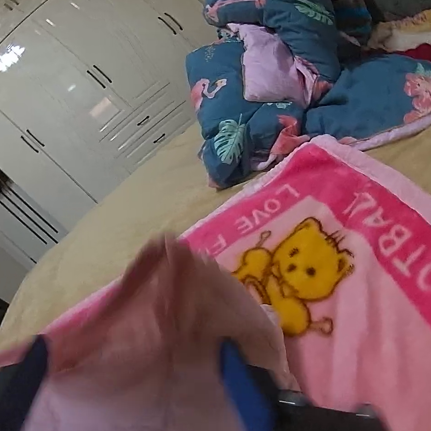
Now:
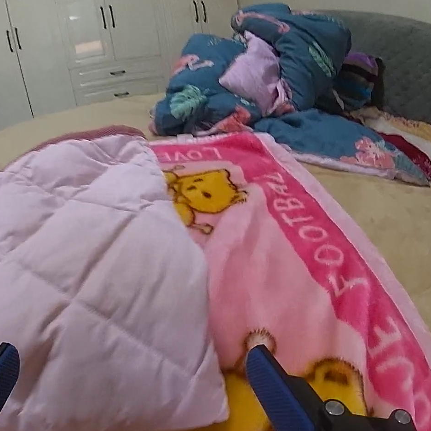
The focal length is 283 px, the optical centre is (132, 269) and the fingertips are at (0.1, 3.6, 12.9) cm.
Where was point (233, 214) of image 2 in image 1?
[347, 295]
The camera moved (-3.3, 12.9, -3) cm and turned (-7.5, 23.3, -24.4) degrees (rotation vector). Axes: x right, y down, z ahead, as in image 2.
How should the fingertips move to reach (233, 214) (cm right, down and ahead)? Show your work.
In image 1: (347, 295)
Lens distortion: too large to triangulate
Depth by eye ≈ 33.3 cm
Right of the camera ≈ 12.6 cm
Down from the camera ≈ -6.9 cm
From the fingertips = (right, down, depth) - fingertips = (12.6, -6.9, 33.3) - (0.1, 3.6, 12.9) = (12.5, -10.5, 20.4) cm
Between the fingers? no
